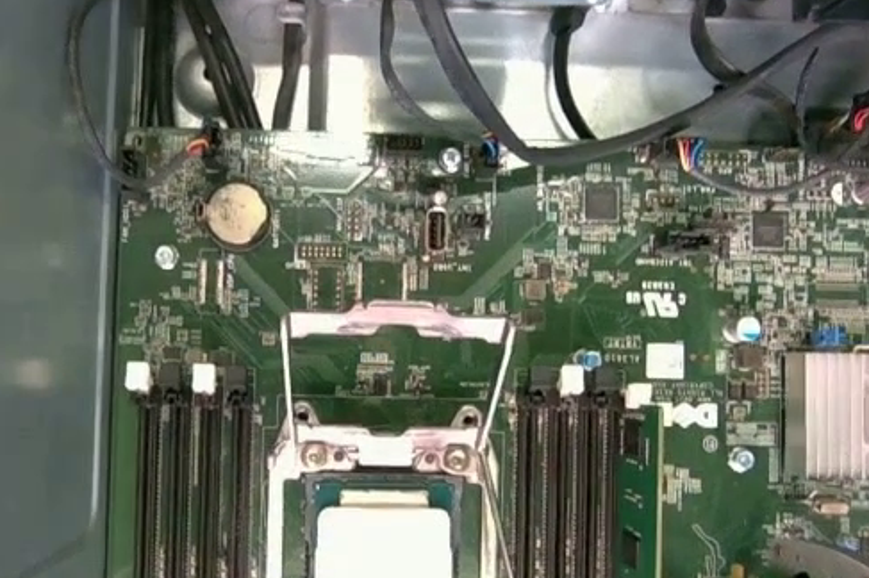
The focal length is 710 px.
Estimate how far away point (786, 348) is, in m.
0.239
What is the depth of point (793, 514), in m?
0.237
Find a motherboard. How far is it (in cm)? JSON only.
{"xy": [550, 404], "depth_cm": 22.8}
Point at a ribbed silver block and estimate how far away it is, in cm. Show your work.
Position in the image: (859, 407)
Edge pixels: (858, 354), (858, 478)
Apparent size = 478 - 354 = 124 px
Real size ≈ 4.1 cm
Depth = focal length · real size / apparent size = 710 · 4.1 / 124 = 23.5 cm
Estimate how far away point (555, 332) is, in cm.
23.8
